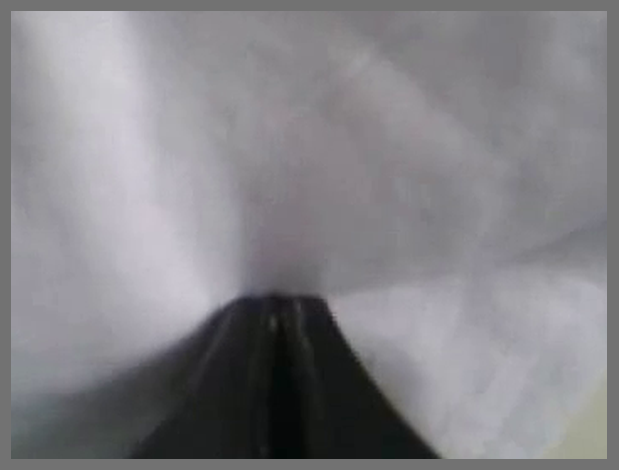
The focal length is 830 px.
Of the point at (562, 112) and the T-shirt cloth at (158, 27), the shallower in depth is the T-shirt cloth at (158, 27).
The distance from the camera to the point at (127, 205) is one hundred four millimetres.
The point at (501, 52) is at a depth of one hundred fourteen millimetres.
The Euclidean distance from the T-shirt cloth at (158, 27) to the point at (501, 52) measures forty-eight millimetres.
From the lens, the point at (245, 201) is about one hundred twelve millimetres away.
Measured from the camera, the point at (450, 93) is one hundred fourteen millimetres away.
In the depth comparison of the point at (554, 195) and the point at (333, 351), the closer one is the point at (333, 351).
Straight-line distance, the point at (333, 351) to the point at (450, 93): forty millimetres.
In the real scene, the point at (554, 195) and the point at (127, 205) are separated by sixty-three millimetres, point to point.
